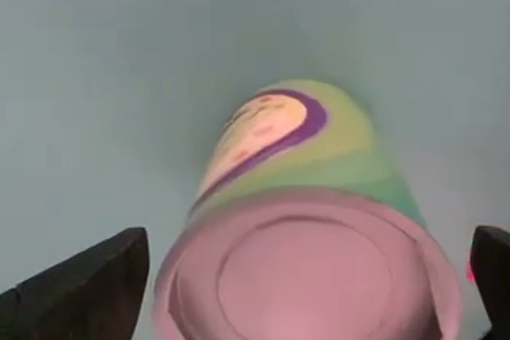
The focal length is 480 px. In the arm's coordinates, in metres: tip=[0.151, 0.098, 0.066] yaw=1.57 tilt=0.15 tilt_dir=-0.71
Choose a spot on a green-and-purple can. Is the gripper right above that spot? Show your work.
Green-and-purple can: at (302, 283)
Where the gripper would land: (323, 253)
Error right in the image ≈ -0.004 m
Error up in the image ≈ -0.002 m
Image right, in the arm's axes = (cos(yaw), sin(yaw)) = (cos(1.57), sin(1.57)) = (0.001, 1.000)
Image up, in the arm's axes = (-sin(yaw), cos(yaw)) = (-1.000, 0.001)
Move = error right × image right + error up × image up = -0.004 × (0.001, 1.000) + (-0.002) × (-1.000, 0.001) = (0.002, -0.004) m
Goal = tip + move = (0.151, 0.098) + (0.002, -0.004) = (0.153, 0.094) m
Length of the move = √(0.002² + (-0.004)²) = 0.004 m
Lined up (within 0.02 m)? 0.004 < 0.02, so yes
